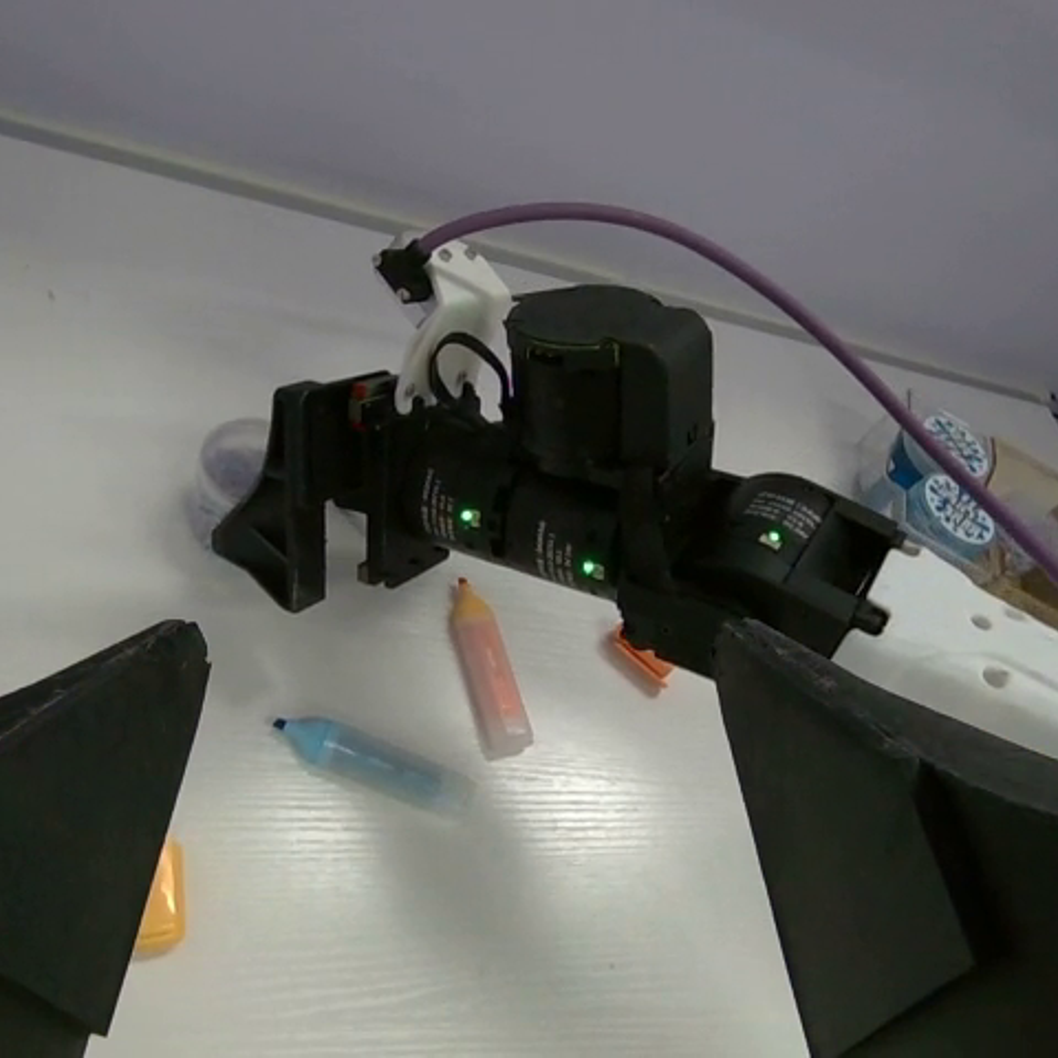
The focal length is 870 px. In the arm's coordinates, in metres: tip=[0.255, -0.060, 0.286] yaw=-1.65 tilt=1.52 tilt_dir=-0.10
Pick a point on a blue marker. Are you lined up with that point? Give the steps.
Blue marker: pixel (371, 763)
Where the gripper would land if it went straight down: (250, 943)
Offset right in the picture: about 0.043 m
Offset up in the picture: about 0.081 m
Picture right, in the arm's axes = (cos(yaw), sin(yaw)) = (cos(-1.65), sin(-1.65)) = (-0.079, -0.997)
Picture up, in the arm's axes = (-sin(yaw), cos(yaw)) = (0.997, -0.079)
Move = offset right * picture right + offset up * picture up = 0.043 * (-0.079, -0.997) + 0.081 * (0.997, -0.079) = (0.077, -0.049) m
New position = tip + move = (0.255, -0.060) + (0.077, -0.049) = (0.332, -0.109) m
Length of the move = sqrt(0.077^2 + (-0.049)^2) = 0.091 m
Lined up (within 0.02 m)? 0.091 >= 0.02, so no
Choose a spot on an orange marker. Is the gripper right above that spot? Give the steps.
Orange marker: pixel (490, 668)
Where the gripper would land if it went straight down: (250, 943)
Offset right in the picture: about 0.103 m
Offset up in the picture: about 0.141 m
Picture right, in the arm's axes = (cos(yaw), sin(yaw)) = (cos(-1.65), sin(-1.65)) = (-0.079, -0.997)
Picture up, in the arm's axes = (-sin(yaw), cos(yaw)) = (0.997, -0.079)
Move = offset right * picture right + offset up * picture up = 0.103 * (-0.079, -0.997) + 0.141 * (0.997, -0.079) = (0.132, -0.114) m
New position = tip + move = (0.255, -0.060) + (0.132, -0.114) = (0.387, -0.174) m
Length of the move = sqrt(0.132^2 + (-0.114)^2) = 0.174 m
Lined up (within 0.02 m)? 0.174 >= 0.02, so no
